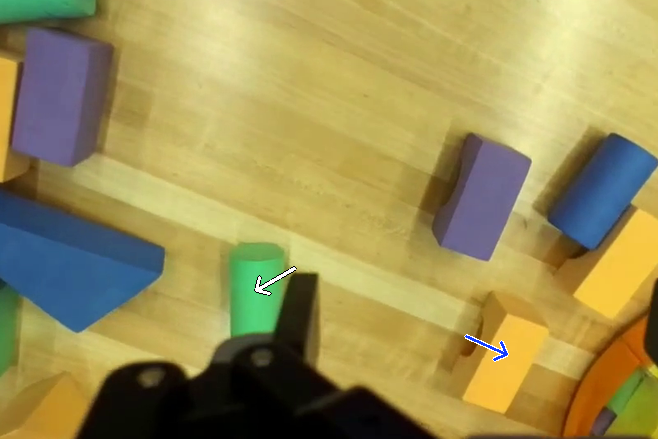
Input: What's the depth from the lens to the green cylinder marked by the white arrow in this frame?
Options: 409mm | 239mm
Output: 409mm
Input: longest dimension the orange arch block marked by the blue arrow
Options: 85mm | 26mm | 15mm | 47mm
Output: 85mm
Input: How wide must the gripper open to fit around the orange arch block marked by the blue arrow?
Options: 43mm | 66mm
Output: 43mm
